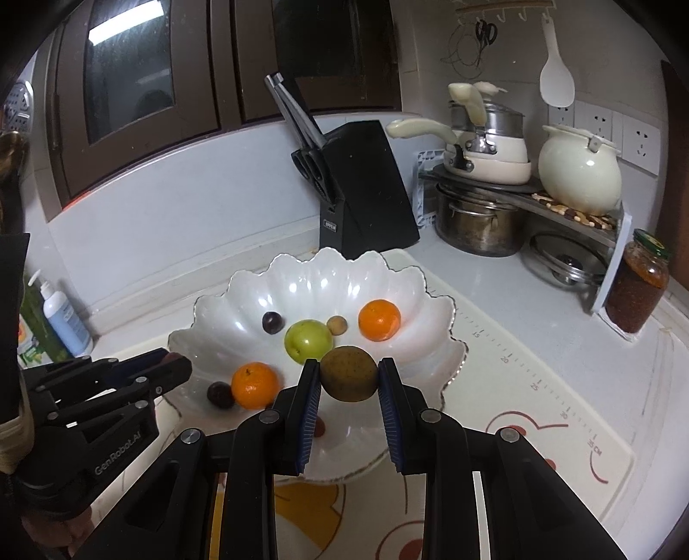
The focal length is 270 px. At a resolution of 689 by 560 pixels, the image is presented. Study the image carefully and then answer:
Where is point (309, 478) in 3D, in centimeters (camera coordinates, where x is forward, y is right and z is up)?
(13.1, -2.3, -11.0)

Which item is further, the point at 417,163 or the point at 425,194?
the point at 425,194

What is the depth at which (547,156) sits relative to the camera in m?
0.29

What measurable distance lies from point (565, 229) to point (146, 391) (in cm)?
66.3

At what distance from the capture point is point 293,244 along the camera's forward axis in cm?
48.1

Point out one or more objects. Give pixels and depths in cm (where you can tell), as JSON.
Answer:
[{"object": "green apple", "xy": [308, 342], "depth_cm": 24.8}, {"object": "round brown fruit", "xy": [350, 378], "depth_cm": 10.6}, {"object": "cream kettle", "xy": [579, 172]}, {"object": "small brown fruit", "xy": [337, 325], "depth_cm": 29.8}, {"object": "black knife block", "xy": [366, 189], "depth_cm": 37.3}, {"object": "white scalloped bowl", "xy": [414, 284], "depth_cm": 28.4}]

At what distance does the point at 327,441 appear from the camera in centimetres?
20.0

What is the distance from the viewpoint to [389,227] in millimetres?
432

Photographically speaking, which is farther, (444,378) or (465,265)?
(465,265)

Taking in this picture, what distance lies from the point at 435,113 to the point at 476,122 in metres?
0.20

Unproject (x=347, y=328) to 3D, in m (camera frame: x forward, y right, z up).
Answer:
(0.313, -0.001, -0.038)

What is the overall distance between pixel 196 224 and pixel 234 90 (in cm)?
26.0

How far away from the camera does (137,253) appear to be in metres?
0.35

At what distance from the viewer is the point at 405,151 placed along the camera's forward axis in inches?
17.16

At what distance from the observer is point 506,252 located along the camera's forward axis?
1.401ft

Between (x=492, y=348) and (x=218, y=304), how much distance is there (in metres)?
0.33

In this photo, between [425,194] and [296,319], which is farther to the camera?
[425,194]

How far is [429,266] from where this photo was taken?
1.406ft
